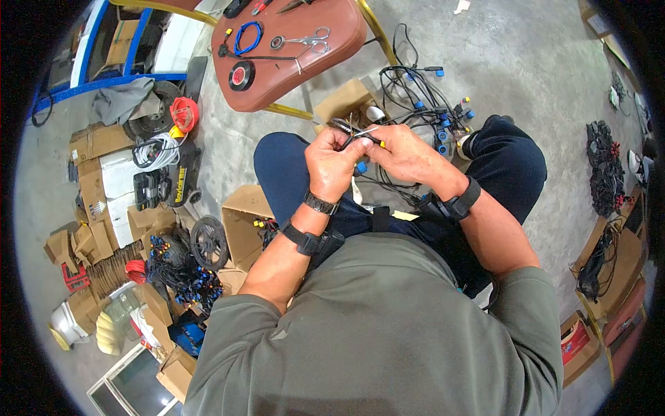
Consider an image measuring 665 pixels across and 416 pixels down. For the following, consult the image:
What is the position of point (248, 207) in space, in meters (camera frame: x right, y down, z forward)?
(-0.339, -0.017, 0.763)

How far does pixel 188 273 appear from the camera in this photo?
1.226 meters

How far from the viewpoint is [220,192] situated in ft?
3.987

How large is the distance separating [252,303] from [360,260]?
17.6 cm

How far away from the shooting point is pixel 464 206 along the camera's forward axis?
0.255 metres

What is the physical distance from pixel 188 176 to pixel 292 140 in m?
1.184

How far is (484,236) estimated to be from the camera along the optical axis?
0.251 meters

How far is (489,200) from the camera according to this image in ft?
0.819

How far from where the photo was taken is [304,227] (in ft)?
1.070

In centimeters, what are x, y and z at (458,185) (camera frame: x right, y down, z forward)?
(16.6, -3.6, 25.7)

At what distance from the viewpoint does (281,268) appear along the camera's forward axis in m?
0.323

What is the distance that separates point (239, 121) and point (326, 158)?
36.26 inches

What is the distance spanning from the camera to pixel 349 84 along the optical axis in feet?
1.988

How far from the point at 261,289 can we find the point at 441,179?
12.54 inches

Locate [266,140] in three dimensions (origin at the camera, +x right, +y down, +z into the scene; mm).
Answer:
(-145, -143, 397)

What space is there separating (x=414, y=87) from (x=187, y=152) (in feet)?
4.147

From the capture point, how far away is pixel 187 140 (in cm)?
101.4

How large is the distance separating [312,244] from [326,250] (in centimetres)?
4.3
